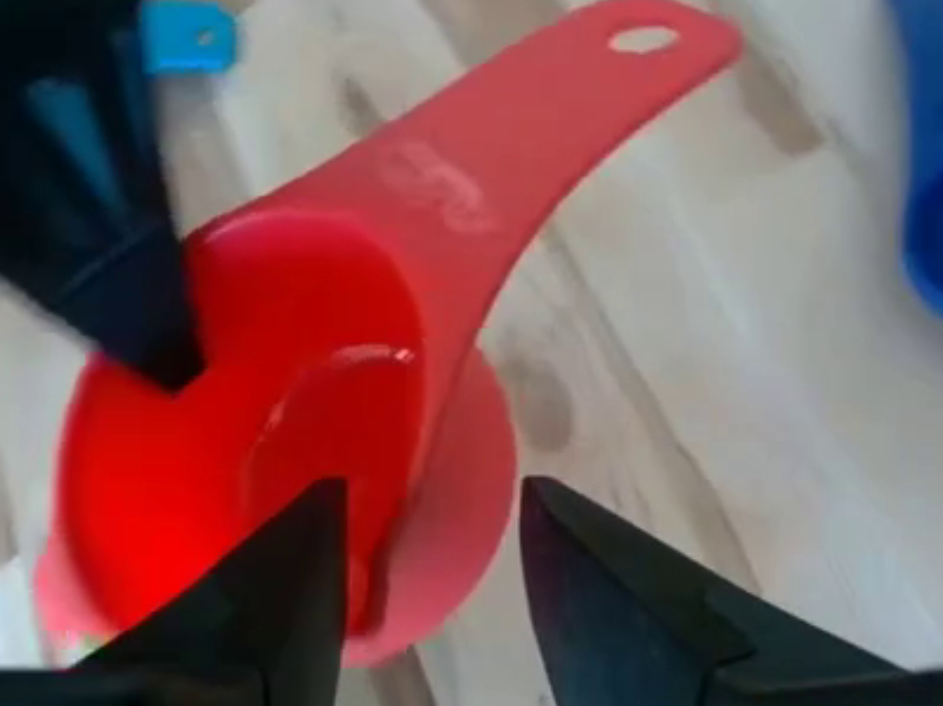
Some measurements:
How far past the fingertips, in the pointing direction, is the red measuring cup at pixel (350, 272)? 1.7 inches
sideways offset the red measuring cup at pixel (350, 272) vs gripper left by 0.6 inches
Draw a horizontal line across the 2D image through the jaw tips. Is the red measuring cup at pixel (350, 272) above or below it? above
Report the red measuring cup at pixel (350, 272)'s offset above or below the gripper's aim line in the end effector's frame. up by 1.0 inches
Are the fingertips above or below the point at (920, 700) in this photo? above
